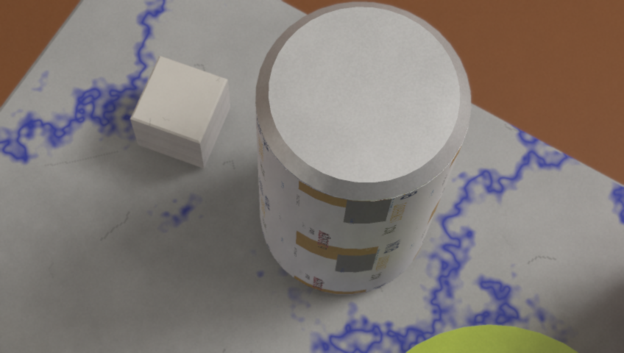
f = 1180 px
Is it more than 200mm from the camera to the block near [181, 112]?

yep

Give me the range from the camera to the can near [356, 143].

~351mm

From where the camera stands, is the point at [446, 187] or the point at [311, 58] closer?

the point at [311, 58]

How far away does the point at [502, 212] sit from the point where this was shot?

~474mm

Could you check if the point at [416, 27] is closer to the camera than 200mm?

nope

